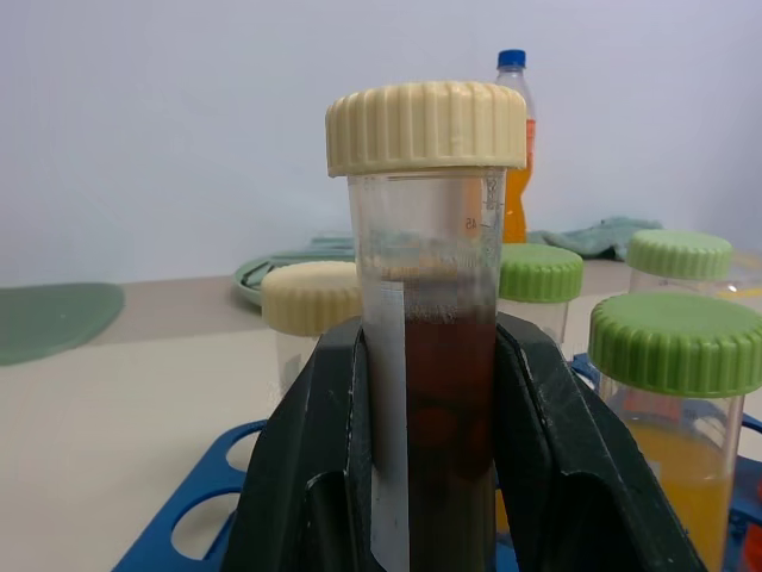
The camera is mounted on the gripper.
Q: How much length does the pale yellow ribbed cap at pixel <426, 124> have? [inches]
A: 1.2
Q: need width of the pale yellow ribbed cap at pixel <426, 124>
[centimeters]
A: 1.2
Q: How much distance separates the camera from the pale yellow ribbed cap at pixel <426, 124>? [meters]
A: 0.066
